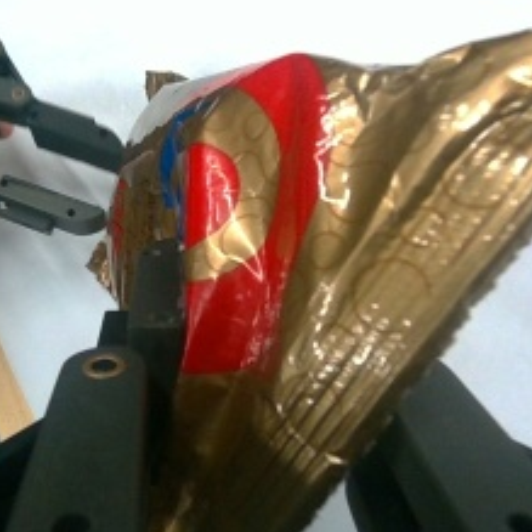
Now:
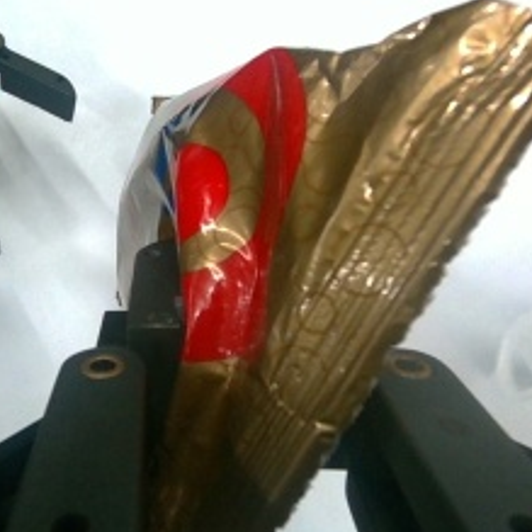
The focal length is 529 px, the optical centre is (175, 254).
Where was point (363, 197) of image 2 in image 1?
moved
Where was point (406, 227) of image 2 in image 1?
moved
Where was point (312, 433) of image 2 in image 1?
on the gripper
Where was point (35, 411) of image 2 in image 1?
hidden
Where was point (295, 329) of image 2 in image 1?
moved
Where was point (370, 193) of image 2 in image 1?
moved
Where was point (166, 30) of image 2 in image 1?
out of view
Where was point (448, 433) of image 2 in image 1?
on the gripper
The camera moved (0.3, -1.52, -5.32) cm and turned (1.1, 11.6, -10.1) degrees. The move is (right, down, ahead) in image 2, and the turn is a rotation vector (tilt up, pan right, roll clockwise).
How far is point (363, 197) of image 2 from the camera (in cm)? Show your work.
Same point in image 1: it moved, so can't triangulate
Depth by eye ≈ 6.0 cm
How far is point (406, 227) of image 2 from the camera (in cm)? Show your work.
Same point in image 1: it moved, so can't triangulate
Depth by eye ≈ 5.8 cm
